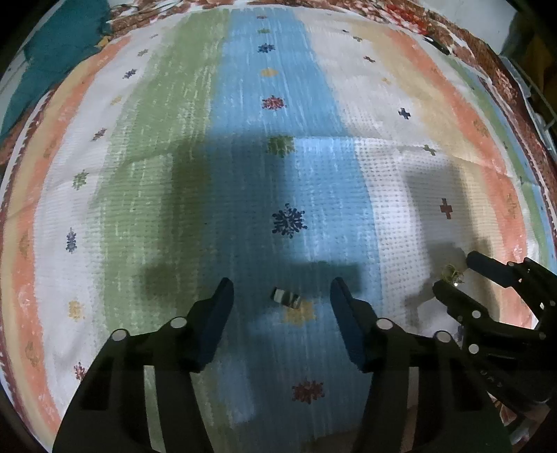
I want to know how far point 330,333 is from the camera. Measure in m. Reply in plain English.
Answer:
The camera sees point 330,333 at a depth of 0.12 m.
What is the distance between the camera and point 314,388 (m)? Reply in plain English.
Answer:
Point 314,388 has a depth from the camera of 0.11 m.
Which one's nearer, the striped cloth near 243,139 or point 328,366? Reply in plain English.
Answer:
From the camera's viewpoint, the closer of the striped cloth near 243,139 and point 328,366 is point 328,366.
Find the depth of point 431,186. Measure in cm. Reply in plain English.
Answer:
Along the camera's viewing axis, point 431,186 is 15 cm out.
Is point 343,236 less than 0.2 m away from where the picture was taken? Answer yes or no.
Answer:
yes
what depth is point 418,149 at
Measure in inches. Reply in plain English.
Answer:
Point 418,149 is at a depth of 6 in.
